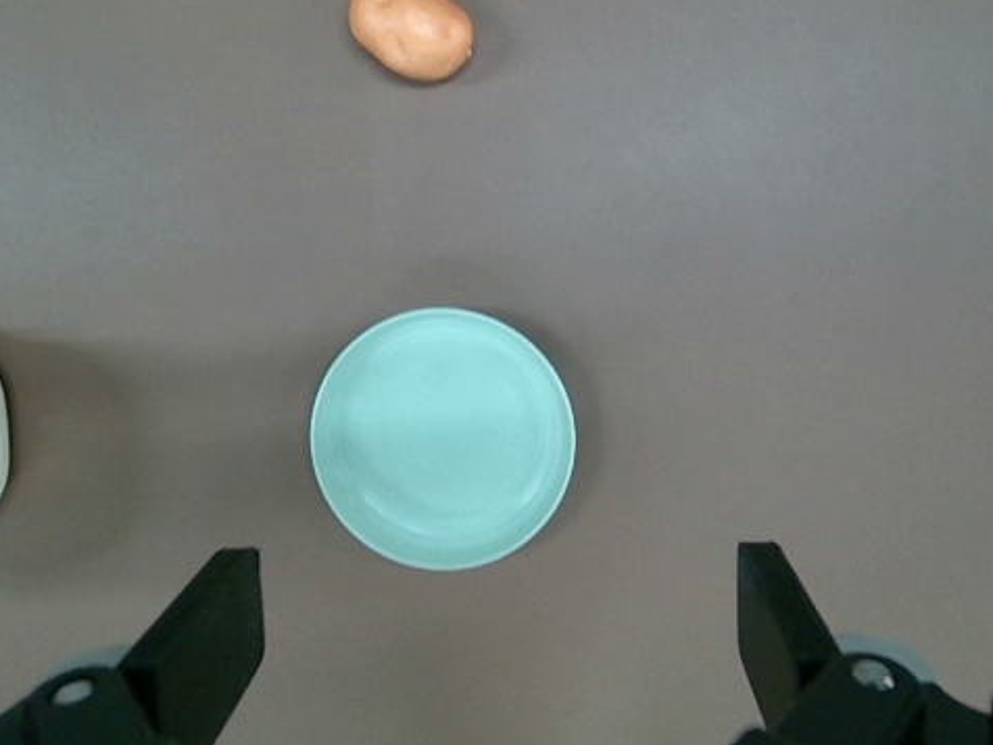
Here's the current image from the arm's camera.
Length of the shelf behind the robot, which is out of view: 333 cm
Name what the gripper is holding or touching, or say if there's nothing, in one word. Nothing
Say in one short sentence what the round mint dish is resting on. The round mint dish is resting on a plain grey surface.
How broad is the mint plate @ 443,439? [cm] 20.1
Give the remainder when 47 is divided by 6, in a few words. The remainder is 5.
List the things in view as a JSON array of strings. ["potato", "mint plate", "pale object cut off at the left edge", "black gripper fingers", "grey surface"]
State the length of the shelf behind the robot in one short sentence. The shelf behind the robot is 333 cm long.
